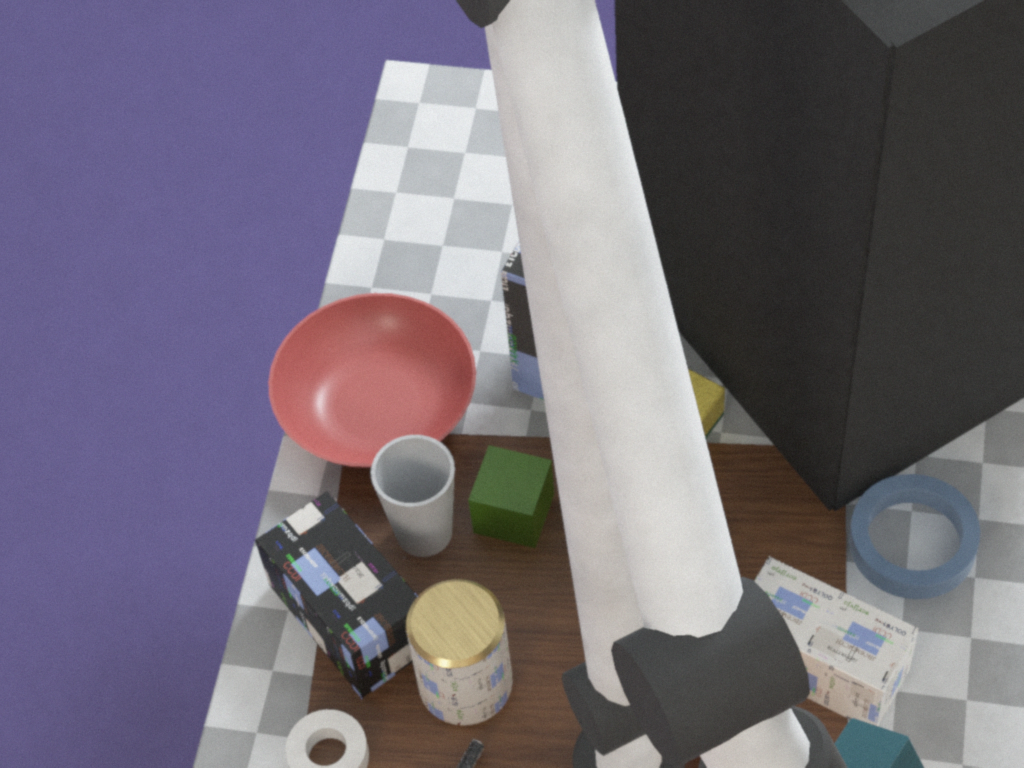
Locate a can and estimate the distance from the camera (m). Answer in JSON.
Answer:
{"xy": [460, 651], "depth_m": 1.604}

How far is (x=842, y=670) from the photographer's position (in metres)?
1.62

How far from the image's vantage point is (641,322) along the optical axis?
0.99m

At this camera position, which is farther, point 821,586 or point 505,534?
point 505,534

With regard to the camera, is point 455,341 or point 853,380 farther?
point 455,341

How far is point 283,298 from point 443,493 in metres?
1.17

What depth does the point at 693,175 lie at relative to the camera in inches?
66.16

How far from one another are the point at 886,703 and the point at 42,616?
1.26 metres

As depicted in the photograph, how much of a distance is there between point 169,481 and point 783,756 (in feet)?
5.71

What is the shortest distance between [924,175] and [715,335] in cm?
39.2

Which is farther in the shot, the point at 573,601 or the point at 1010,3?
the point at 573,601

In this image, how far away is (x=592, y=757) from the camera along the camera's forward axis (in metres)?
1.63

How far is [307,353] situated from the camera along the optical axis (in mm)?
1865

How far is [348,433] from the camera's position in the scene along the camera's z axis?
1841 millimetres

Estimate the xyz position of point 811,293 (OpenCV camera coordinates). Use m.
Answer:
(0.221, -0.067, 1.592)

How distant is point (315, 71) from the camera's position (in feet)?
9.96

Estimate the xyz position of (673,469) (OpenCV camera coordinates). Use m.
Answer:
(0.074, 0.039, 0.991)

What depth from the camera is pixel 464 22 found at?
120.90 inches
